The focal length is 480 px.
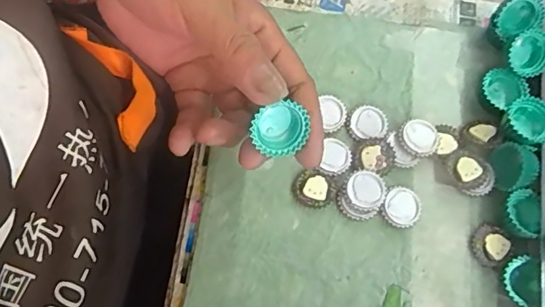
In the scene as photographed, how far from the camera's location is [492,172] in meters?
0.327

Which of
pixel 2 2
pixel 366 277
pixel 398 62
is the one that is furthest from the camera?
pixel 398 62

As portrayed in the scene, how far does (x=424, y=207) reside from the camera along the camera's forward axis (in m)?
0.327

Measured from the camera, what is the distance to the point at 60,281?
0.280 m

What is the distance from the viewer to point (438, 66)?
36.0 cm

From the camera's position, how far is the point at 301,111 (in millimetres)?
254

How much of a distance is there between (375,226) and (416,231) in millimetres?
27

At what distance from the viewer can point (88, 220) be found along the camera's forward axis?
286 mm

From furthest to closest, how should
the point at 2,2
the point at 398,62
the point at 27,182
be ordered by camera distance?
1. the point at 398,62
2. the point at 27,182
3. the point at 2,2

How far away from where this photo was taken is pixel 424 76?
358 millimetres

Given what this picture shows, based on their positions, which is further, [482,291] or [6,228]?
[482,291]

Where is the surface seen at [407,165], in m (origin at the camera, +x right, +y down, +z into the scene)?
(0.092, 0.008, 0.330)

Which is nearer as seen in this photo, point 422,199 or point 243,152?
point 243,152

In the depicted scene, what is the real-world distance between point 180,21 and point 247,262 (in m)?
0.155

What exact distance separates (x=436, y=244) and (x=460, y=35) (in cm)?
16.2

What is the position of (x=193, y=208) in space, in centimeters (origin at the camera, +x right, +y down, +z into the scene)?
(-5.3, 3.7, 32.6)

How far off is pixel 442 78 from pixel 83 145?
25.3cm

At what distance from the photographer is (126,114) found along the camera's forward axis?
38.0 centimetres

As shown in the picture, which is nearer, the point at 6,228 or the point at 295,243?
the point at 6,228

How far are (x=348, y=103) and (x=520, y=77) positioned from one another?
0.402ft

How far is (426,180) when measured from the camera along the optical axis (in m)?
0.332

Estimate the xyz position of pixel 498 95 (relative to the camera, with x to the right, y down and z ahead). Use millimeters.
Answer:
(163, -42, 349)

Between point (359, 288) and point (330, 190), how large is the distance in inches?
2.56
